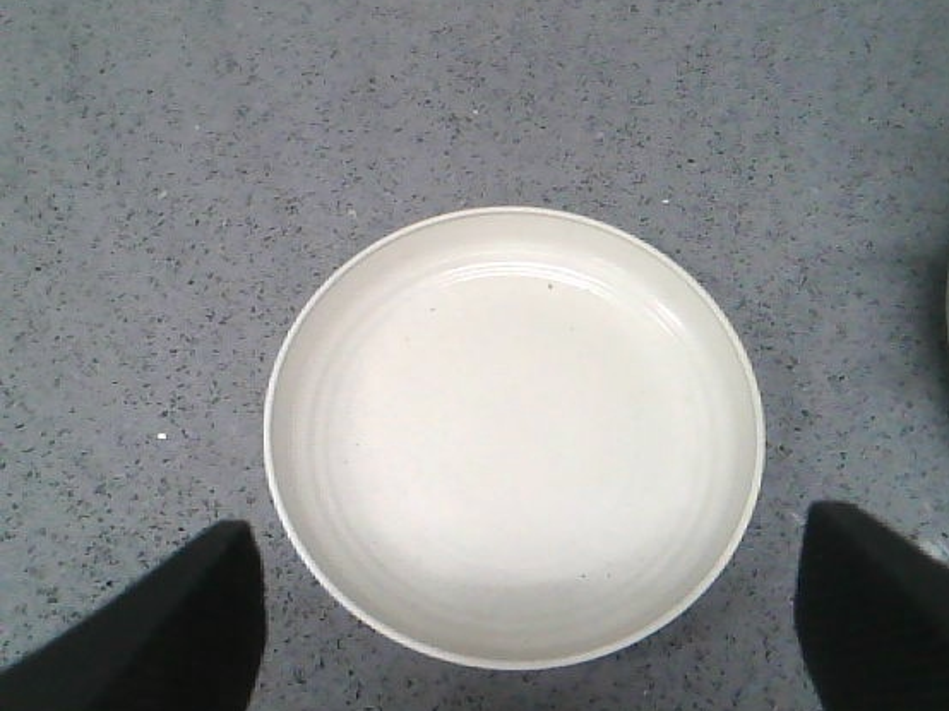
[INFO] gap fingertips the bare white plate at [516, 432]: 22.7 cm.
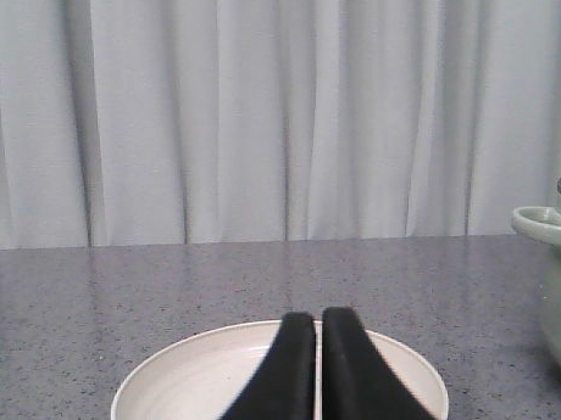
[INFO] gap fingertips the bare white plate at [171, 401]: 29.0 cm.
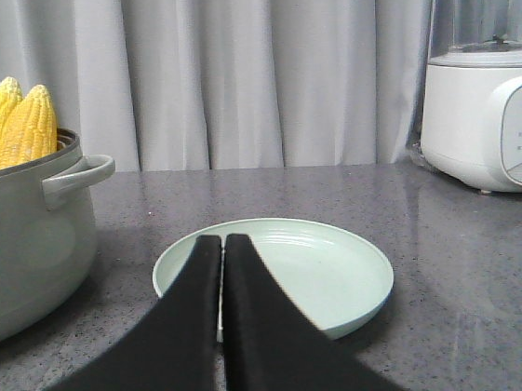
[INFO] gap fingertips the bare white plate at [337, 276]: 30.2 cm.
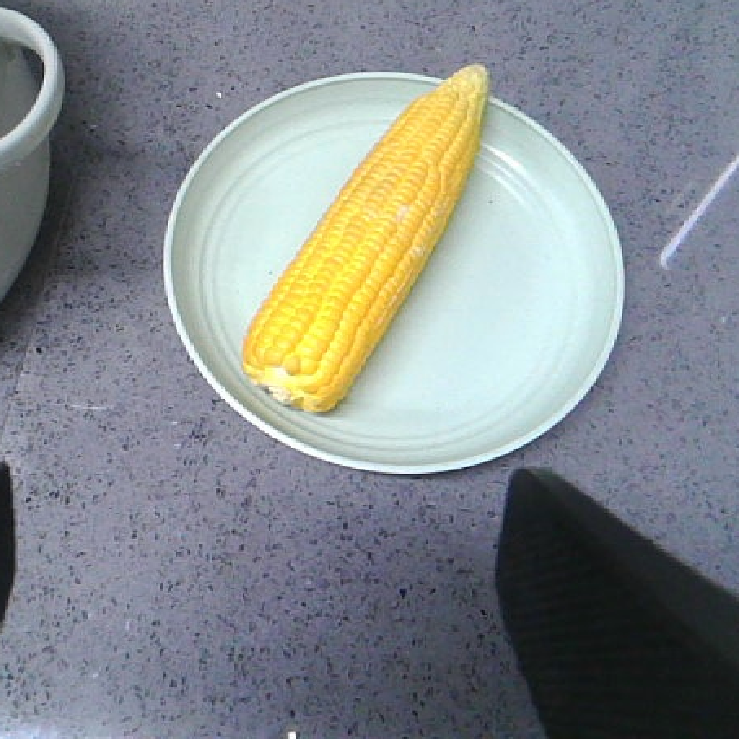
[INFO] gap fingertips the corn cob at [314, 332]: 19.0 cm.
